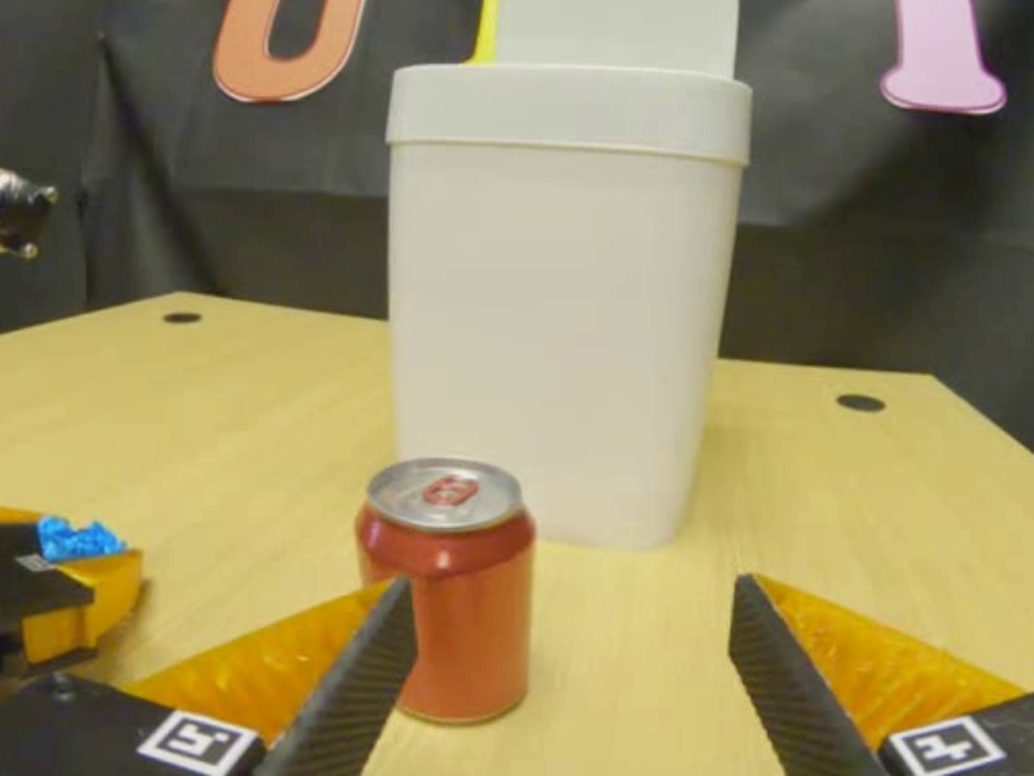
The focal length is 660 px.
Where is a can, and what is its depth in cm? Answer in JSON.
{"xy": [444, 522], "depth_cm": 20.3}
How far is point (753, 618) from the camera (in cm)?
12.5
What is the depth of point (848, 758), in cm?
6.8
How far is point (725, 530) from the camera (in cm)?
39.6
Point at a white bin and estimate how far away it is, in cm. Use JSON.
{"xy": [563, 204], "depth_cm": 32.5}
